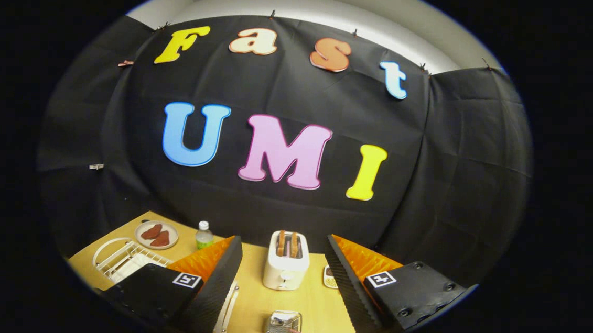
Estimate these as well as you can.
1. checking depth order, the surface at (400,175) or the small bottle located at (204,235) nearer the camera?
the small bottle located at (204,235)
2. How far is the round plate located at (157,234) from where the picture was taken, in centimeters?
45.1 centimeters
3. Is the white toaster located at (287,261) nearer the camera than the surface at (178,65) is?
yes
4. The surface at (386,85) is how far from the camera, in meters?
0.692 meters
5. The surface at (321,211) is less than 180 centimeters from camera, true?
yes
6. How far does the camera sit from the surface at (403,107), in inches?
28.7 inches
